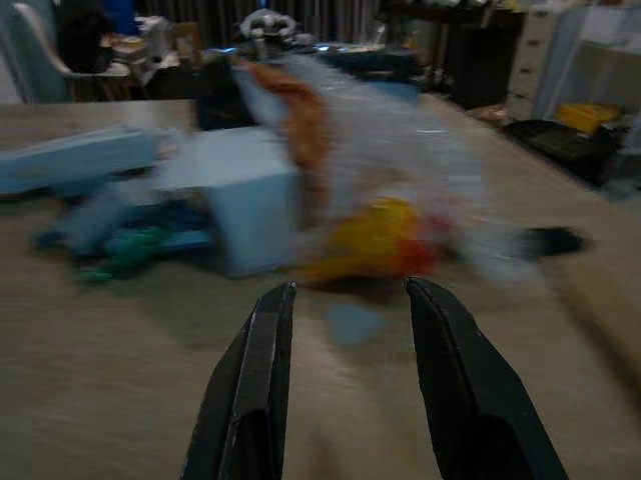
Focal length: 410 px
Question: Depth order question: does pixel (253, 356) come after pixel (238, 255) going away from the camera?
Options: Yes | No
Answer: No

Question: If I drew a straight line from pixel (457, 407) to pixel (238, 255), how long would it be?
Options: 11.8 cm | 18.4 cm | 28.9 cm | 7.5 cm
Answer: 18.4 cm

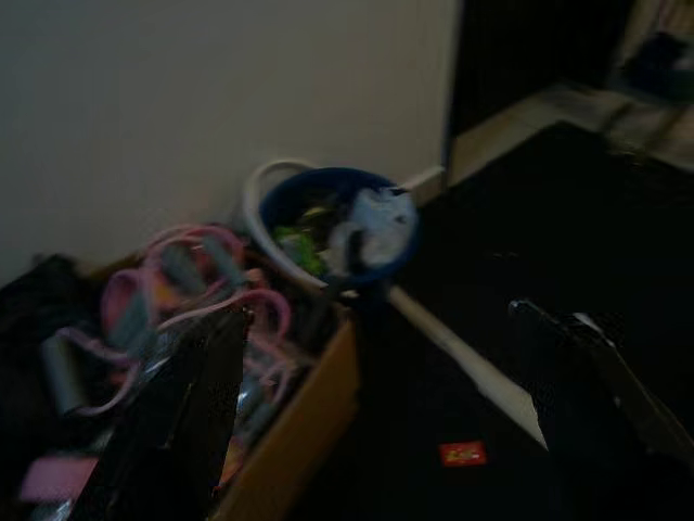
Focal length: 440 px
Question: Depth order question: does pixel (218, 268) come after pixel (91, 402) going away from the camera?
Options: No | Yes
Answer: Yes

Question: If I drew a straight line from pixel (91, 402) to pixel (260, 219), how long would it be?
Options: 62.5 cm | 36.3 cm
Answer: 36.3 cm

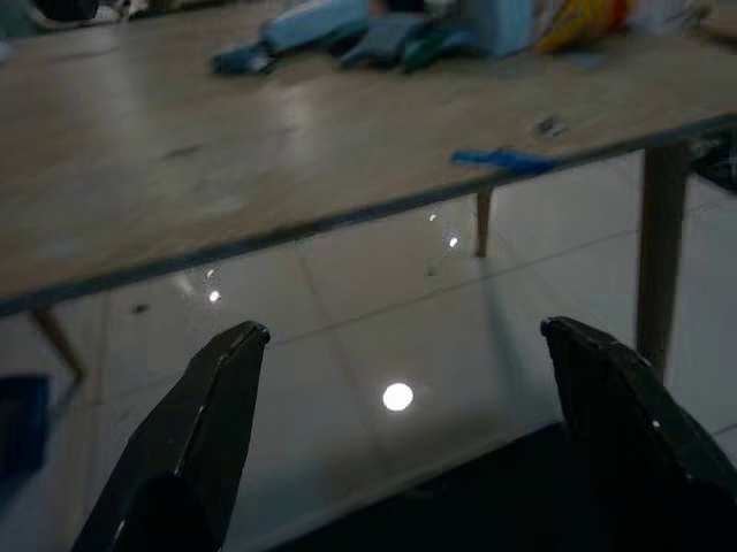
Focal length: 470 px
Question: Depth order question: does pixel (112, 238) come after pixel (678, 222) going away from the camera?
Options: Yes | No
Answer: No

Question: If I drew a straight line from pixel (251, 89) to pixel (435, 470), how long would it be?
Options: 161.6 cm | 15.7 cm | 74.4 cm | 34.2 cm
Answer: 74.4 cm

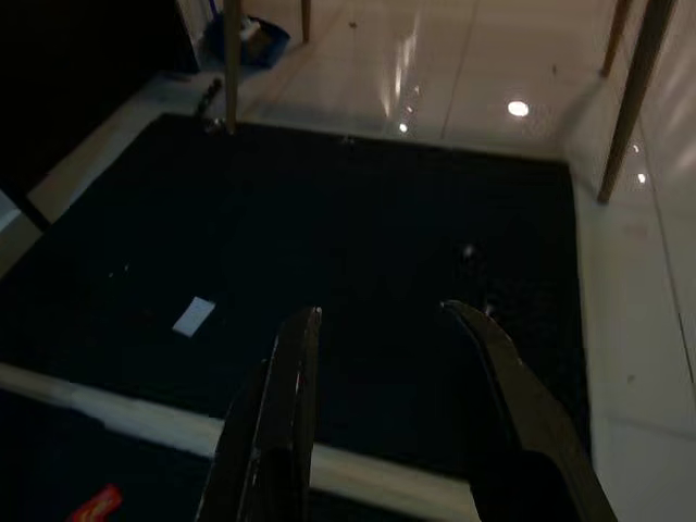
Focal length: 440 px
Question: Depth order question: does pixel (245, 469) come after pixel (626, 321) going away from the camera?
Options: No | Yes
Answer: No

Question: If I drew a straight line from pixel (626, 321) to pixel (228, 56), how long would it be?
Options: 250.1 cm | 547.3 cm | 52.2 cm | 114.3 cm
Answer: 114.3 cm

